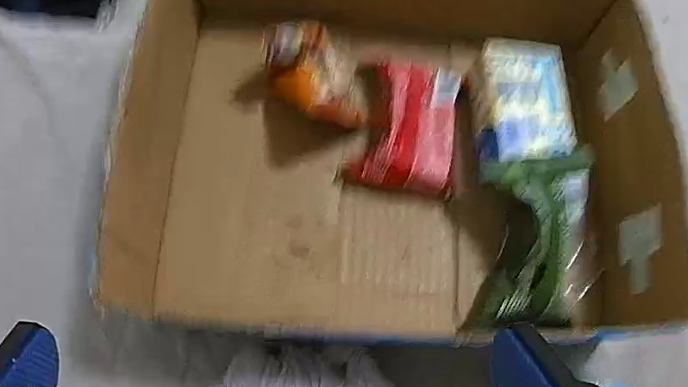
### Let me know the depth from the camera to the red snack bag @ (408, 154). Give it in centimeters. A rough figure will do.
Roughly 29 cm.

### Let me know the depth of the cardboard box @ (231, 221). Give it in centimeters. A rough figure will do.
Roughly 29 cm.

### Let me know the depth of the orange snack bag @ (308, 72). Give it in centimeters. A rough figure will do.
Roughly 30 cm.

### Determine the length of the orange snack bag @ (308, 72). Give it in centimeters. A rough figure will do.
7 cm or so.

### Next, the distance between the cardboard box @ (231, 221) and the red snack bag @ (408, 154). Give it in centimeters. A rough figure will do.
It's about 10 cm.

